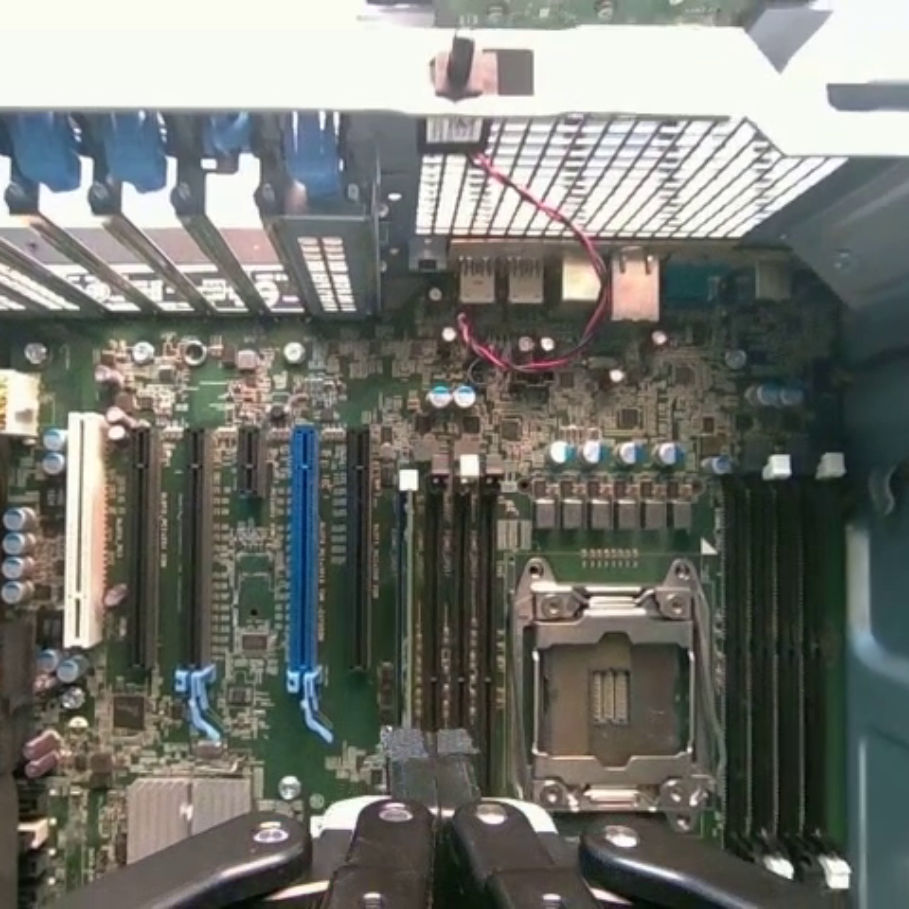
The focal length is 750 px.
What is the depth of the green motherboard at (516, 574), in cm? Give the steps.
Actual size ~ 27.4 cm
Opposite edges: (103, 610), (814, 549)
Size in the image = sqrt((814 - 103)**2 + (610 - 549)**2) = 714 px
Depth = focal length * actual size / size in the image = 750 * 27.4 / 714 = 28.8 cm
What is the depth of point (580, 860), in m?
0.085
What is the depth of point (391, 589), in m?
0.285
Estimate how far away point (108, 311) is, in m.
0.280
